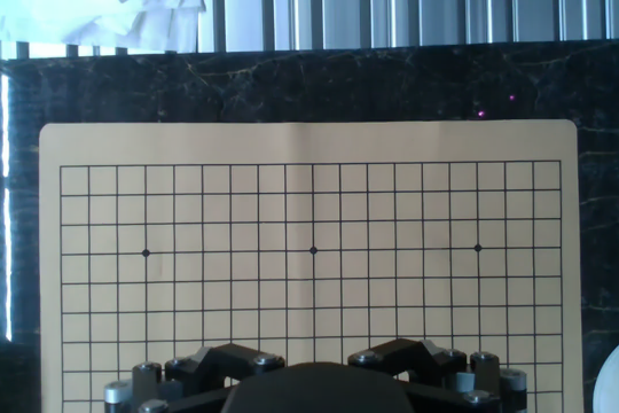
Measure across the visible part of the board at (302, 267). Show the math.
Actual size ≈ 43.8 cm
Edge pixels: (41, 270), (578, 265)
Size in pixels = √((578 − 41)² + (270 − 265)²) = 537 px
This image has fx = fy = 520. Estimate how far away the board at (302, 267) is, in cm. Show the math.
Depth = focal length × actual size / size in pixels = 520 × 43.8 / 537 = 42.4 cm
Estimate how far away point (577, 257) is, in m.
0.429
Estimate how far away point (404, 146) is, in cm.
42.7
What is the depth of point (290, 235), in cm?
42.4
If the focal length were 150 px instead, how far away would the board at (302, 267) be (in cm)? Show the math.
Depth = focal length × actual size / size in pixels = 150 × 43.8 / 537 = 12.2 cm
